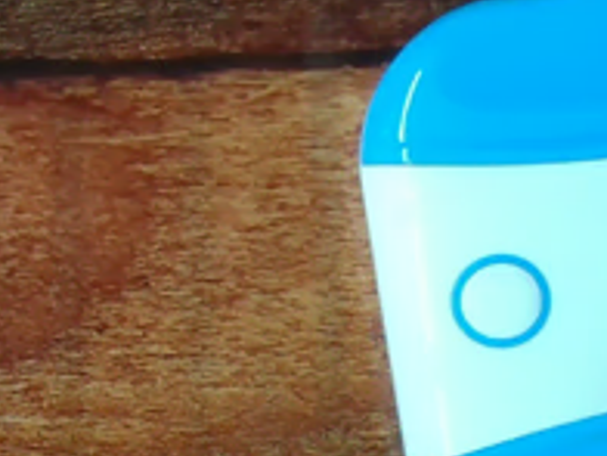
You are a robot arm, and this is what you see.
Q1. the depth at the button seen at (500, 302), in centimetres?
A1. 41.1

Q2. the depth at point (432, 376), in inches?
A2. 16.3

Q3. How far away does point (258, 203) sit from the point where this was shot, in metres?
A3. 0.433

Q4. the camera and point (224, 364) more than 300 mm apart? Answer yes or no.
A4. yes

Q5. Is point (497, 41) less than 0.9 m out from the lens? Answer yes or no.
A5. yes

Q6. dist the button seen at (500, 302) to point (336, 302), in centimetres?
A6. 5.1

